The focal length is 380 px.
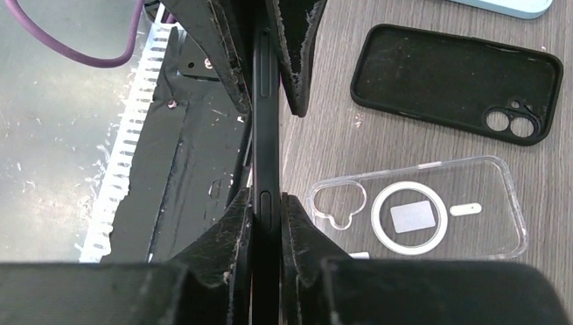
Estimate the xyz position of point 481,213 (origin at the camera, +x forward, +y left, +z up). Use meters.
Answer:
(0.286, -0.145, -0.038)

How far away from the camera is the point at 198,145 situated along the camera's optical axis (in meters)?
0.34

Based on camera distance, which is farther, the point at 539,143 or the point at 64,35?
the point at 64,35

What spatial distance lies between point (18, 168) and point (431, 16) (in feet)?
1.39

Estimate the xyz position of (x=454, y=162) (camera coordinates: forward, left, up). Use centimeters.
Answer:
(29.7, -13.0, 0.0)

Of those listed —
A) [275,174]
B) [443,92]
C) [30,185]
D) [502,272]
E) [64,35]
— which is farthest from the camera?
[64,35]

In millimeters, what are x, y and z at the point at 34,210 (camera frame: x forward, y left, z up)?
(359, 245, -47)

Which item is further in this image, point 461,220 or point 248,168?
point 248,168

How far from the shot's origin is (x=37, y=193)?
36.3 centimetres

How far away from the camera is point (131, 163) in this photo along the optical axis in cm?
35.0

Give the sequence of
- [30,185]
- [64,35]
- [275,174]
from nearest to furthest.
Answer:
1. [275,174]
2. [30,185]
3. [64,35]

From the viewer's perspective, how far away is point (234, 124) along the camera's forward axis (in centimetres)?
34.2

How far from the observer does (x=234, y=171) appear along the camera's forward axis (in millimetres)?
332

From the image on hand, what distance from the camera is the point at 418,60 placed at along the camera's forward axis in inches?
12.57

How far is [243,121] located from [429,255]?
0.19m

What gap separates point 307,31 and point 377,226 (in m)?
0.23

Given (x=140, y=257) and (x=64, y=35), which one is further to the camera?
(x=64, y=35)

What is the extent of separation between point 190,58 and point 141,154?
103mm

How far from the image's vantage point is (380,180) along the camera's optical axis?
12.05 inches

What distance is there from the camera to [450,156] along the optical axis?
0.30 meters

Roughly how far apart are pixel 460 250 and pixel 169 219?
0.780 ft

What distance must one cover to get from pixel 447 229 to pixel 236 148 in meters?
0.18

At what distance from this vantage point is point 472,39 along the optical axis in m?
0.31
